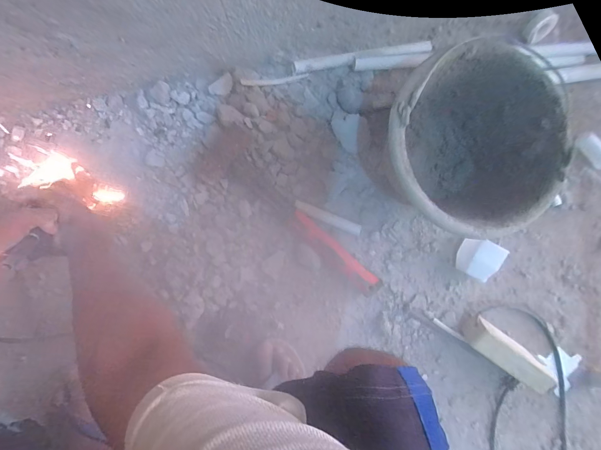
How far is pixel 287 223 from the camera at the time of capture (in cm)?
57.7

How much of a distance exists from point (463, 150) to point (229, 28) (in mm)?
425

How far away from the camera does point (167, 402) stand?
0.214 meters

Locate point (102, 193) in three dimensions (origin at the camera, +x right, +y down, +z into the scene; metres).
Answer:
(-0.347, -0.054, 0.573)

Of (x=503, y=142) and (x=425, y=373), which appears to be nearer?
(x=503, y=142)

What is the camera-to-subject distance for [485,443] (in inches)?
24.17

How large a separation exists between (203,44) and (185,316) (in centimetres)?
41.7

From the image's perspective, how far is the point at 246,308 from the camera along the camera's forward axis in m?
0.581

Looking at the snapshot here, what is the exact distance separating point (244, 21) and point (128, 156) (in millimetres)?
312

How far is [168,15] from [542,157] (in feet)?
1.729

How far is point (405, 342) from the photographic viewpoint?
59.7cm

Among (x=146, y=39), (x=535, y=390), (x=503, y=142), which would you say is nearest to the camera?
(x=146, y=39)

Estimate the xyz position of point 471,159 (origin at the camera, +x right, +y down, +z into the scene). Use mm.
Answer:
(296, -113, 567)

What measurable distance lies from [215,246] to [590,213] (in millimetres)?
683

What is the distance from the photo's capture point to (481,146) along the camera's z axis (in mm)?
556

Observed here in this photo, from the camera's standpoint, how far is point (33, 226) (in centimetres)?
39.5

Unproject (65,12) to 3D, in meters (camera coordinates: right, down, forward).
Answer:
(-0.250, -0.226, 0.348)

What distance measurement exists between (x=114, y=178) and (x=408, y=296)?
568mm

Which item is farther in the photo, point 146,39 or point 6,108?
point 6,108

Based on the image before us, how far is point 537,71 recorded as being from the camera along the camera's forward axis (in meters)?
0.435

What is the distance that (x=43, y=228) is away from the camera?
40.8 centimetres

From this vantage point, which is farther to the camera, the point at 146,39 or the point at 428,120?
the point at 428,120

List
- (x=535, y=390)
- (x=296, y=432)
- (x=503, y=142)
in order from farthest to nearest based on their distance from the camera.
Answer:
(x=535, y=390), (x=503, y=142), (x=296, y=432)
